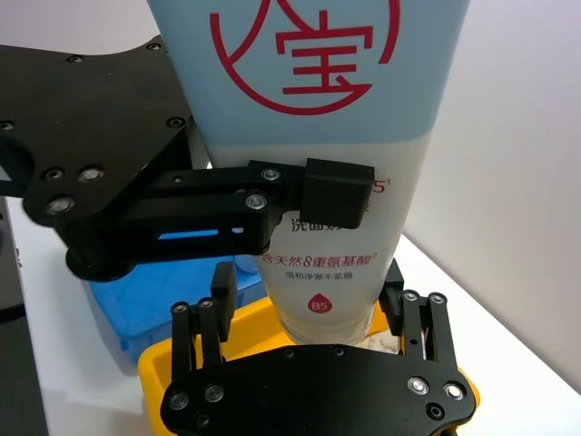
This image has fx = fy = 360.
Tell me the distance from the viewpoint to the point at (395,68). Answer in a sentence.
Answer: The point at (395,68) sits 7.6 cm from the camera.
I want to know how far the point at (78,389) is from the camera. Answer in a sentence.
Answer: The distance between the camera and the point at (78,389) comes out to 30.9 cm.
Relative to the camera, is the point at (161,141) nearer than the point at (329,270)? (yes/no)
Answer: yes
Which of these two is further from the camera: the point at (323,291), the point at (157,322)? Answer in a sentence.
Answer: Comparing the point at (323,291) with the point at (157,322), the object at greater depth is the point at (157,322).
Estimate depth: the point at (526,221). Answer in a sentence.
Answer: The estimated depth of the point at (526,221) from the camera is 41.5 cm.
